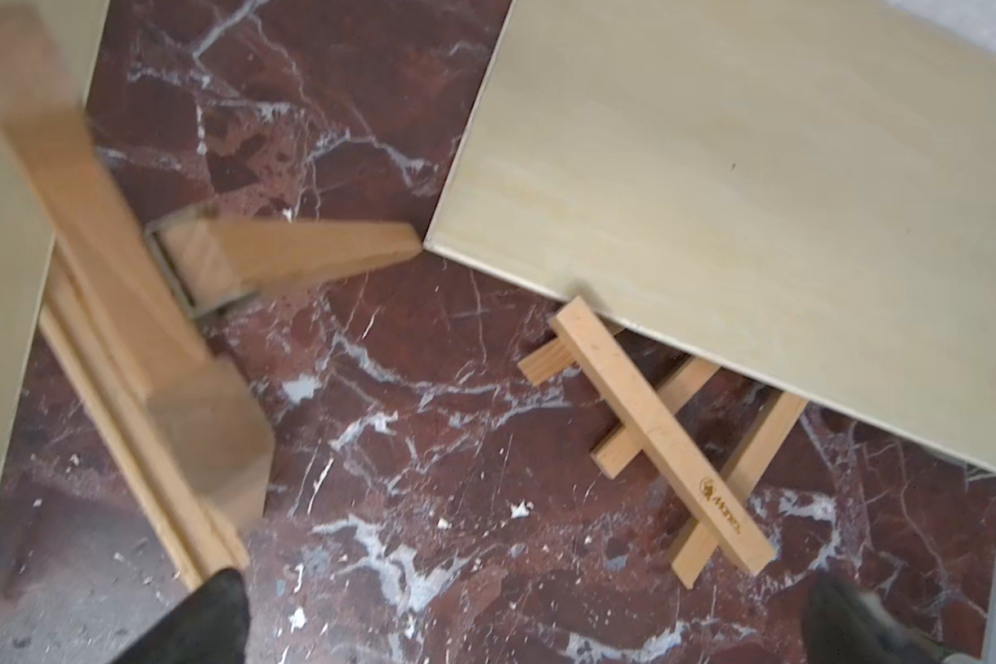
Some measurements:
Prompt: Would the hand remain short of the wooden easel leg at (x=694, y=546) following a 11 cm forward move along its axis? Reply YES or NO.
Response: YES

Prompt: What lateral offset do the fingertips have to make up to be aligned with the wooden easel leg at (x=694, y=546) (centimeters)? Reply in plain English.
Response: The arm's lateral step to align the jaws with the wooden easel leg at (x=694, y=546) is 11.1 cm right.

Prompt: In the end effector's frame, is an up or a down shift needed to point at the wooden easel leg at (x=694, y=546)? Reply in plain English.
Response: To aim directly at the wooden easel leg at (x=694, y=546), the end effector must shift, in its own frame, down.

